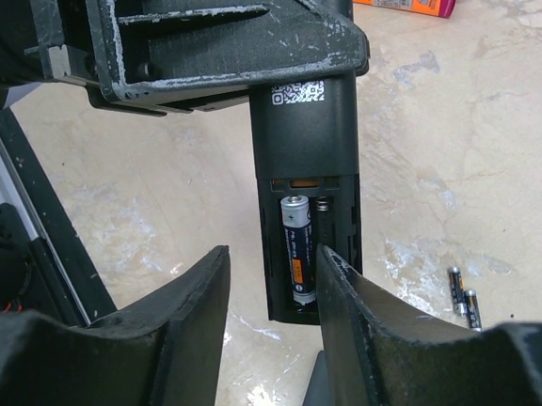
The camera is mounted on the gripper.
Checking point (15, 162) against point (519, 108), the farther from the camera turns out to be point (15, 162).
The estimated depth of point (144, 288) from the camera is 40 centimetres.
The straight-line distance between point (229, 338) and point (483, 275) is 25 centimetres.
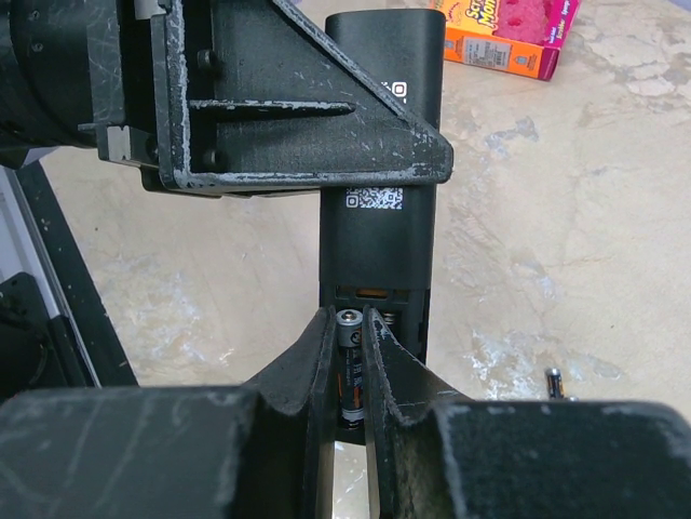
Checking point (573, 324) against point (410, 231), the farther from the camera turns out to be point (573, 324).
The estimated depth of point (225, 267) from the camera is 42 centimetres.
The straight-line distance between point (573, 324) and point (410, 231) is 28 centimetres.
